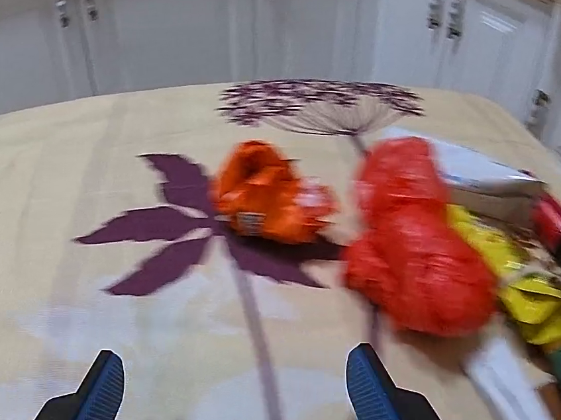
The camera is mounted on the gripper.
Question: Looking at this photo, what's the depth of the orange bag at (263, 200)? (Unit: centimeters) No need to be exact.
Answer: 18 centimeters

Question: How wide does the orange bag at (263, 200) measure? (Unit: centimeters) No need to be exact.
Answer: 4 centimeters

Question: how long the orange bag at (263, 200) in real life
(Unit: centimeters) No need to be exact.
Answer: 5 centimeters

